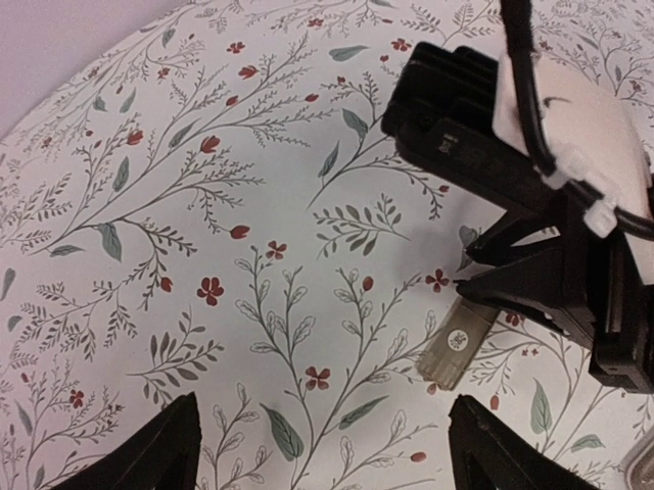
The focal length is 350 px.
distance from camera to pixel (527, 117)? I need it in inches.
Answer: 2.4 in.
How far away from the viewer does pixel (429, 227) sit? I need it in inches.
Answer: 7.7 in.
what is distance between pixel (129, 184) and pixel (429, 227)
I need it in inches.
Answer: 8.3 in.
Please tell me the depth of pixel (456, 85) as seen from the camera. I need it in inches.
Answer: 2.9 in.
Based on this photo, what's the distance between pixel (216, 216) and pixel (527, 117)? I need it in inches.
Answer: 7.4 in.
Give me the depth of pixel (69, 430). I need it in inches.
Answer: 6.7 in.
